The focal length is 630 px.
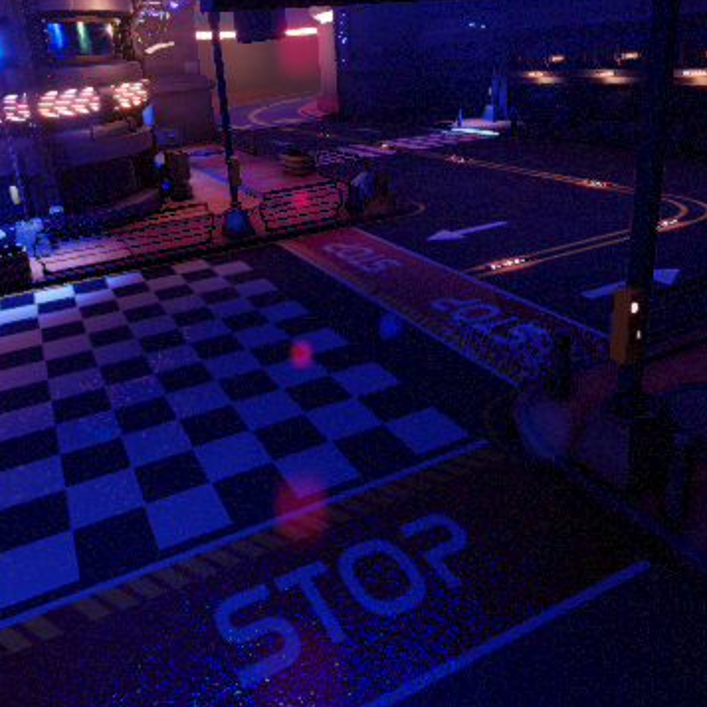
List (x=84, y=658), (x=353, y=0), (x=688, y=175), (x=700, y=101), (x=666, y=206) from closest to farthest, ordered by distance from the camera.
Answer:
(x=353, y=0)
(x=84, y=658)
(x=666, y=206)
(x=688, y=175)
(x=700, y=101)

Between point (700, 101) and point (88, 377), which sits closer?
point (88, 377)

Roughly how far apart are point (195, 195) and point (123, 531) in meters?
19.6

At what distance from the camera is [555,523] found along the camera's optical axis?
8.01 metres

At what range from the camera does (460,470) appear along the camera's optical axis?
352 inches

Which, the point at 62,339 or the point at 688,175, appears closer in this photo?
the point at 62,339

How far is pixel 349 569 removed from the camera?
7.45m

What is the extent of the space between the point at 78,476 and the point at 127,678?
3.52m

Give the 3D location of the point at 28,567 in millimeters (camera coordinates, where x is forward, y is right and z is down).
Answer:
(7566, -3838, 2457)

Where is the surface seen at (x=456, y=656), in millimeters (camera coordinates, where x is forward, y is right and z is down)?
(6492, 921, 2759)

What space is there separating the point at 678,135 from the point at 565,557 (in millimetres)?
26413

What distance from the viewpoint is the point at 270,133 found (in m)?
44.2

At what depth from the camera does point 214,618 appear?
6.90 metres

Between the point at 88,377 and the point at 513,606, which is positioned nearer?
the point at 513,606

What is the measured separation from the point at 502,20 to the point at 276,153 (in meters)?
16.9

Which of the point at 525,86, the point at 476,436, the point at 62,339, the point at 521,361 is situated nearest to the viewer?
the point at 476,436

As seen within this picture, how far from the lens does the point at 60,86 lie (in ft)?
59.4

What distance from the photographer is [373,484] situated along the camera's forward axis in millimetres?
8730

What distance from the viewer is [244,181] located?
89.4 ft

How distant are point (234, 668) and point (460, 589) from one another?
243 centimetres

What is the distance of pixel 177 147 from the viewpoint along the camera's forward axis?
3897cm

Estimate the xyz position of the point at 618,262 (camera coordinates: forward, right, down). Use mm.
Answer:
(15878, 6403, -2339)

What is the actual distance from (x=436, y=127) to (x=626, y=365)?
1429 inches
